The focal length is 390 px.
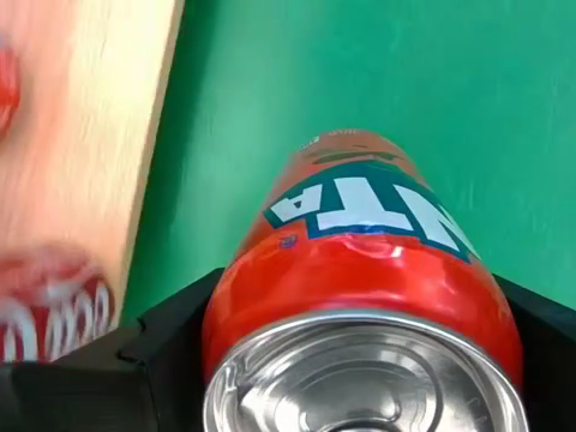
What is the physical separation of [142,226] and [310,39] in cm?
15.0

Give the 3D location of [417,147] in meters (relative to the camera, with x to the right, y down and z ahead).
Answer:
(0.079, -0.042, 0.231)

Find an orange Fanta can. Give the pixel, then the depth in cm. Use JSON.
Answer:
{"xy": [364, 251], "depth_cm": 6.2}

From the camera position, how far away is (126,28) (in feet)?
0.602

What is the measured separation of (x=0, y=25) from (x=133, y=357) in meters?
0.192

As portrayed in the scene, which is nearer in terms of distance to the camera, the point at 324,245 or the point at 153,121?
the point at 324,245

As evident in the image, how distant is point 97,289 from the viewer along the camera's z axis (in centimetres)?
18.0

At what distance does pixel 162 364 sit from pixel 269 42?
21.2cm

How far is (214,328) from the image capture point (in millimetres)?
71

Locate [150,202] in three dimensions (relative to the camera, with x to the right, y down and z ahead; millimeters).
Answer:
(-80, -8, 232)

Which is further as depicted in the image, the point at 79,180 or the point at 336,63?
the point at 336,63

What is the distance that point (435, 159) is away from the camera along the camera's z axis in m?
0.231

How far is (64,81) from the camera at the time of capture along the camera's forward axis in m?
0.184

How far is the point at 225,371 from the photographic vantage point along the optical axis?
6.2cm

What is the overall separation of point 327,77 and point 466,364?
0.205 m

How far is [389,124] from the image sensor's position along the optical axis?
23.2 cm

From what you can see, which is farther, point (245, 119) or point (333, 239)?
point (245, 119)

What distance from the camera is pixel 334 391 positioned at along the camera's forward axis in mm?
64
